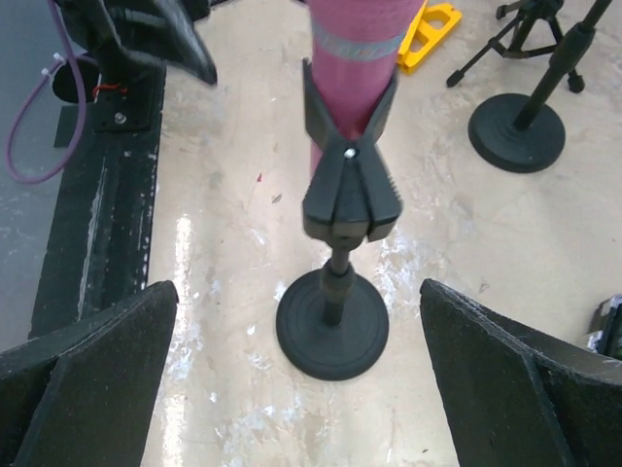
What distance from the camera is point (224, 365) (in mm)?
401

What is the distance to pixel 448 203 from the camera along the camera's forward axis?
0.47 m

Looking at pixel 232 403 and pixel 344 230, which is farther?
pixel 232 403

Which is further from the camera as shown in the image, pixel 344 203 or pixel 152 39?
pixel 152 39

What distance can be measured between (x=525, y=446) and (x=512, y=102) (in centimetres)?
51.3

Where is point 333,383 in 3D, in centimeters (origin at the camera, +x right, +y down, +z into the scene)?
(2.1, 14.0, 39.3)

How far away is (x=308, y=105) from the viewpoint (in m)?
0.18

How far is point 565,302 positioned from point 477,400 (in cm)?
38.2

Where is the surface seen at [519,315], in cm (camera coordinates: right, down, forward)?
(20.6, 8.1, 42.0)

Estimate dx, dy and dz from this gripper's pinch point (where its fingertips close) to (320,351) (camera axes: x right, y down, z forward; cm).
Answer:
(1.4, 8.2, 24.4)

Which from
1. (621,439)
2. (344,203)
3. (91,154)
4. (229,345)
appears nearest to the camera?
(621,439)

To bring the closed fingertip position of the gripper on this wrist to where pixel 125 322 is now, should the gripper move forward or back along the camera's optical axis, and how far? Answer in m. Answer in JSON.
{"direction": "back", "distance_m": 0.042}

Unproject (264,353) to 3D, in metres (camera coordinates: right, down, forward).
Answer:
(-0.045, 0.116, 0.406)

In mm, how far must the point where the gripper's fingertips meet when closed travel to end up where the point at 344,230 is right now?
41

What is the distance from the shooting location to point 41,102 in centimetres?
53.6

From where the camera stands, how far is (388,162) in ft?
1.64

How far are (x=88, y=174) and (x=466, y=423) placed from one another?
49.5 cm

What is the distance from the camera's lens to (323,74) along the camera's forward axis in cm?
16.7

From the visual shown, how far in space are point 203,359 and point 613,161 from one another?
51.0 cm

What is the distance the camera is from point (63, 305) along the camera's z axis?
419 mm

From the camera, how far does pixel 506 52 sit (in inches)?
21.29

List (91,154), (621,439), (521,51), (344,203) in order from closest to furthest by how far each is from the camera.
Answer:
(621,439), (344,203), (91,154), (521,51)

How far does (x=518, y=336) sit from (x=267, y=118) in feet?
1.56

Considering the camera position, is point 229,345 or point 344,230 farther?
point 229,345

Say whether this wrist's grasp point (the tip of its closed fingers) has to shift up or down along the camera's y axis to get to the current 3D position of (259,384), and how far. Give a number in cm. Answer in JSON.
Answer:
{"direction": "down", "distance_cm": 11.4}

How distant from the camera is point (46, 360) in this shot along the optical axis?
76 millimetres

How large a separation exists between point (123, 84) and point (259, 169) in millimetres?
218
